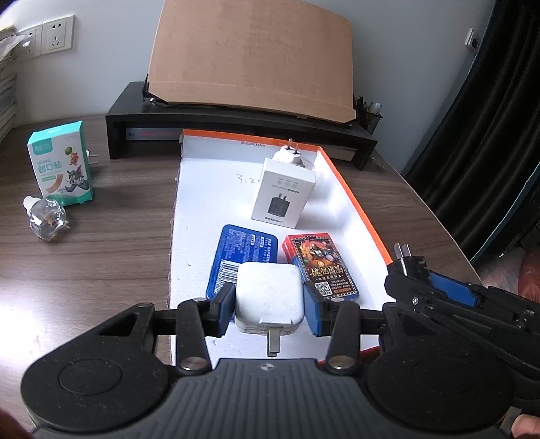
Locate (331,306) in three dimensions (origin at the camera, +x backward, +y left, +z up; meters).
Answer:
(-0.106, -0.028, -0.034)

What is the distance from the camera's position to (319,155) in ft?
1.351

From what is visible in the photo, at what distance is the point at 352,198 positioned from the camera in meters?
0.327

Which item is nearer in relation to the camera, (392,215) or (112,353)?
(112,353)

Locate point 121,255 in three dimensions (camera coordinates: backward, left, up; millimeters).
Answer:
(-233, 156, -26)

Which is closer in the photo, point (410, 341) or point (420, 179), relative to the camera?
point (410, 341)

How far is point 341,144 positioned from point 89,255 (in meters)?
0.472

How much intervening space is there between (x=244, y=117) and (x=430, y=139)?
740 millimetres

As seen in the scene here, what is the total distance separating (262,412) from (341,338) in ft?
0.125

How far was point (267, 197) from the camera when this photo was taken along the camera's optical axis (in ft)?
0.944

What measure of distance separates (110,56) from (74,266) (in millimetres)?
457

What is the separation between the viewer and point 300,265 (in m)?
0.260

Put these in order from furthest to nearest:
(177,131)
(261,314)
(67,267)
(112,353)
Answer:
(177,131) > (67,267) > (261,314) > (112,353)

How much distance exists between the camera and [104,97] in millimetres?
421

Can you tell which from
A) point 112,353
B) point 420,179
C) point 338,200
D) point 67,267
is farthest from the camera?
point 420,179

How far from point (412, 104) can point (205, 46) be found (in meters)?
0.683

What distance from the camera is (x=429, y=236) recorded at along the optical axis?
412 mm

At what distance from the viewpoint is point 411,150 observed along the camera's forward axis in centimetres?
82.0

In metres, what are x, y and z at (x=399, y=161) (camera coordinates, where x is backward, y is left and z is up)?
(-0.850, -0.507, 0.268)

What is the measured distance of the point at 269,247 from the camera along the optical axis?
247 millimetres

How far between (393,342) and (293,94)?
1.442 ft

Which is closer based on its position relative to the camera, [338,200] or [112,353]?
[112,353]

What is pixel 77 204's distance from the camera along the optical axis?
10.20 inches
